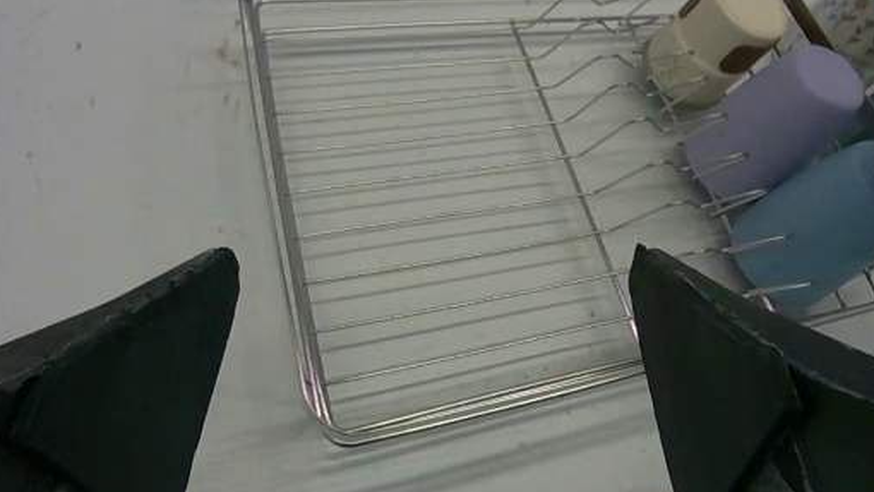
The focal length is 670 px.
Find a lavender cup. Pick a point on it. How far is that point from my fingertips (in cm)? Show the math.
Where the fingertips would meet: pixel (427, 294), depth ≈ 14.8 cm
Lavender cup: pixel (794, 105), depth ≈ 41.9 cm
Forward = object depth − fingertip depth = 41.9 − 14.8 = 27.1 cm
Right of the fingertips ≈ 21.6 cm
Down from the fingertips ≈ -7.4 cm
Straight-line distance = √(forward² + right² + down²) = √(27.1² + 21.6² + (-7.4)²) = 35.4 cm
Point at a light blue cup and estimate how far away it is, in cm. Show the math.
Location: (840, 213)
Edges: (795, 176), (861, 270)
Span in pixels = √((861 − 795)² + (270 − 176)²) = 115 px
Real span ≈ 6.9 cm
Depth = focal length × real span ÷ span in pixels = 670 × 6.9 ÷ 115 = 40.2 cm
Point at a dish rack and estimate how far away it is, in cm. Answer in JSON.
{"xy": [472, 139], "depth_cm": 49.5}
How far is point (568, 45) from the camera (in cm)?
57.1
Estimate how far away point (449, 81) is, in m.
0.518
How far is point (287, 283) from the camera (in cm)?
40.5
